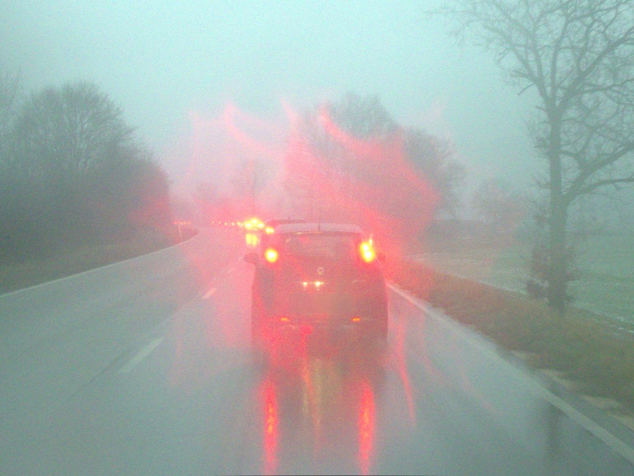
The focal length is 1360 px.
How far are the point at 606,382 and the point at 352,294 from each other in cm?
435

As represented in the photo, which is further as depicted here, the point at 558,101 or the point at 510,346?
the point at 558,101

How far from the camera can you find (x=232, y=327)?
1554cm

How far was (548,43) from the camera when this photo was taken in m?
30.1

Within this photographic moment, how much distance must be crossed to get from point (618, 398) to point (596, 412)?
462 mm

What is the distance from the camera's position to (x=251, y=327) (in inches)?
608

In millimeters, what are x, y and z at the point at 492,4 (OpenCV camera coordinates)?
(4017, -5296, 31071)

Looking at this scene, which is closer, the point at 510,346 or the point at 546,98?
the point at 510,346

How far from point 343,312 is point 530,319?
501 cm

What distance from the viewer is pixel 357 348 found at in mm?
15436

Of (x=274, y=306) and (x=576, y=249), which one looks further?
(x=576, y=249)

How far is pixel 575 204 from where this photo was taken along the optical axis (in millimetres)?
31857

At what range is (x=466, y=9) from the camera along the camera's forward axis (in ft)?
101

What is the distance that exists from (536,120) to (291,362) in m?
17.4

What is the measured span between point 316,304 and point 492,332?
3633 mm

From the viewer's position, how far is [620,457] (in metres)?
8.80

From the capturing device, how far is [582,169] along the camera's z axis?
104 ft

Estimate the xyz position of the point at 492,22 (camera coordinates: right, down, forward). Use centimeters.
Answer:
(405, -493, 3131)

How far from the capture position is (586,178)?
3200 cm

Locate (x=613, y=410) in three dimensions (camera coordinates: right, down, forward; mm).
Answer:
(2409, 1389, 11009)

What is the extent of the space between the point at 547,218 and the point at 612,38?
446 centimetres
